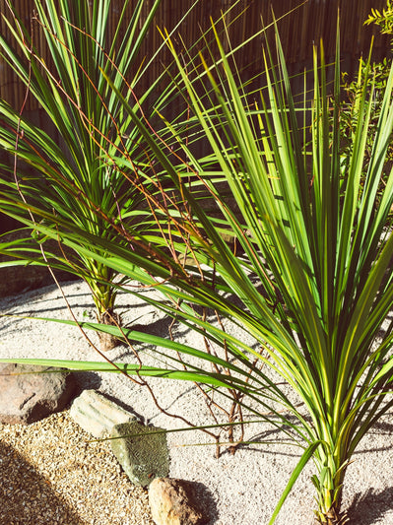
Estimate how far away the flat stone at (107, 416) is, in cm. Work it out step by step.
Edges: (85, 390), (136, 421)
Physical span: about 21.1 cm
Span in the image = sqrt((136 - 85)^2 + (421 - 390)^2) = 60 px
Focal length: about 580 px
Distance from the camera = focal length * physical span / span in the image = 580 * 21.1 / 60 = 204.0 cm
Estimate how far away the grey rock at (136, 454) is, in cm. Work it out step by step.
Edges: (140, 422), (140, 485)
Physical span: about 20.9 cm
Span in the image = 485 - 422 = 63 px
Distance from the camera = focal length * physical span / span in the image = 580 * 20.9 / 63 = 192.4 cm
